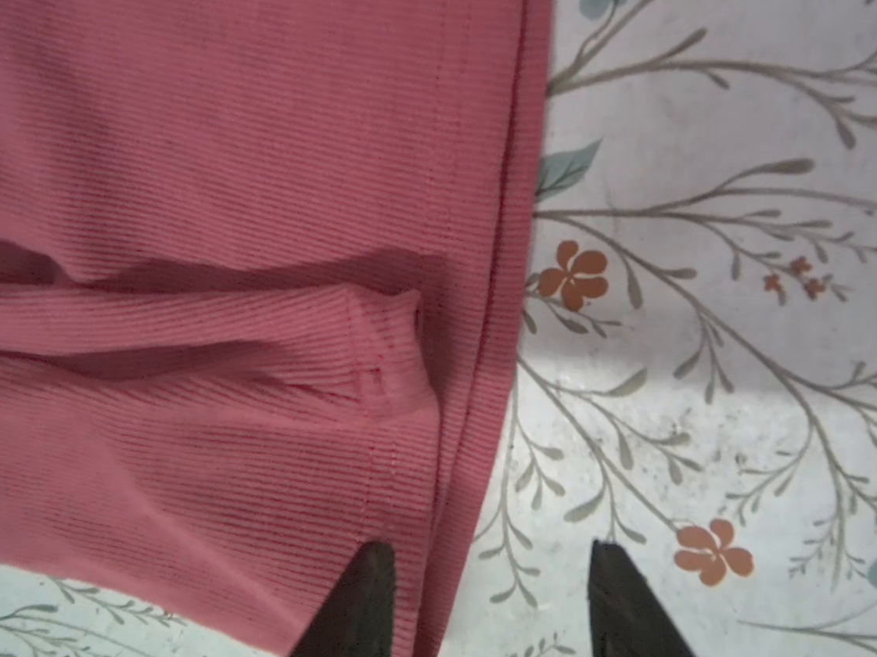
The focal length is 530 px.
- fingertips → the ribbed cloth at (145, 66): 12.8 centimeters
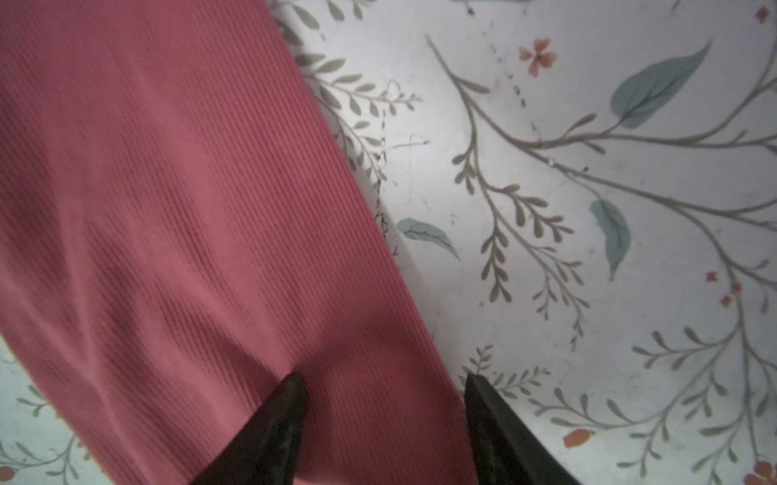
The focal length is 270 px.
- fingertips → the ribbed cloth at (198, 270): 7.4 centimeters
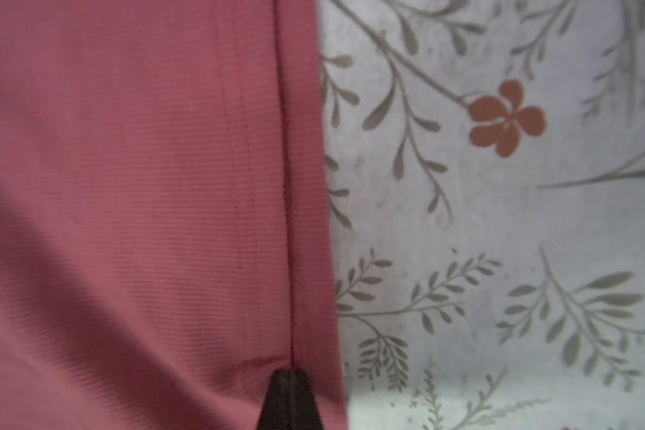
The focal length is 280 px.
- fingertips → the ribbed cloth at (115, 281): 6.7 centimeters
